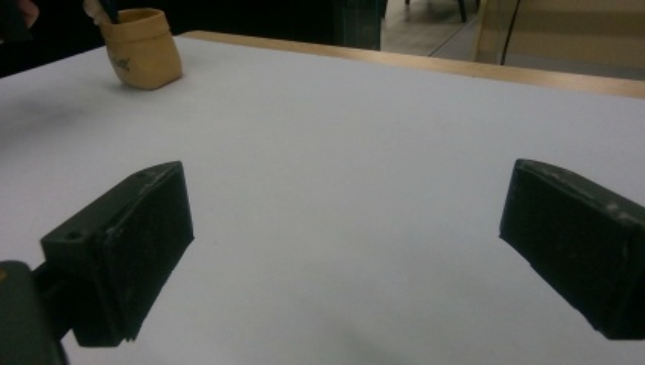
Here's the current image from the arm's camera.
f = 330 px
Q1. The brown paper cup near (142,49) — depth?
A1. About 0.38 meters

